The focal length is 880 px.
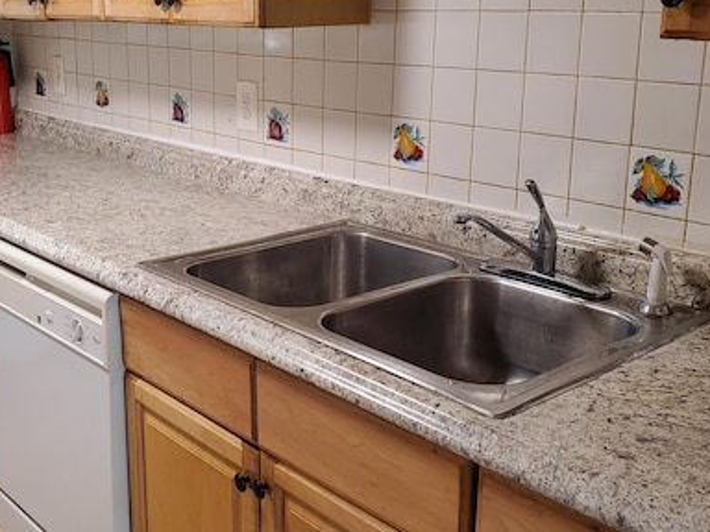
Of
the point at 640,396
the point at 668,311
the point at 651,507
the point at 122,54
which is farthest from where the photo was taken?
the point at 122,54

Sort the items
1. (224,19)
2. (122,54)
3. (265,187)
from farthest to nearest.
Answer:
1. (122,54)
2. (265,187)
3. (224,19)

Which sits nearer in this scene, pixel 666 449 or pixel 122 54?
pixel 666 449

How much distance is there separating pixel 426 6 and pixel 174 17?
1.78 feet

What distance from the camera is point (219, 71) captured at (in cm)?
227

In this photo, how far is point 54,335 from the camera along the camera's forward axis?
1761 millimetres

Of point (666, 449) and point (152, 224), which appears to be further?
point (152, 224)

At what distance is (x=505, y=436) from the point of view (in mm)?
1023

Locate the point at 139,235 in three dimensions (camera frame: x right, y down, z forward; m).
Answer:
(-0.45, -0.06, 1.81)

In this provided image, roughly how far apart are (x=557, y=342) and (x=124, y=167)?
4.92 feet

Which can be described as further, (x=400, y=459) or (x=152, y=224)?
(x=152, y=224)

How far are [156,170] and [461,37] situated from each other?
111cm

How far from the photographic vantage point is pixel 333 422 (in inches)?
48.8

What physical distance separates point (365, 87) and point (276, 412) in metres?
0.86

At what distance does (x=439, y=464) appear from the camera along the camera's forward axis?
43.4 inches

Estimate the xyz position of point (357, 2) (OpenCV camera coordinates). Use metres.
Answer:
(0.01, -0.56, 1.83)

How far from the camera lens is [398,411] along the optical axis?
1.11 m

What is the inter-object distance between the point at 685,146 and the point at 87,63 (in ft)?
6.41

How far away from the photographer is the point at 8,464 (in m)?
2.07

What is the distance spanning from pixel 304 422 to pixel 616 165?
0.71 meters

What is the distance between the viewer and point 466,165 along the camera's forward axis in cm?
177

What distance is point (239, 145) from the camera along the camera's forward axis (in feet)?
7.41

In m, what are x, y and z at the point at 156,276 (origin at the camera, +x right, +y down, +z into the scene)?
(-0.35, 0.02, 1.55)
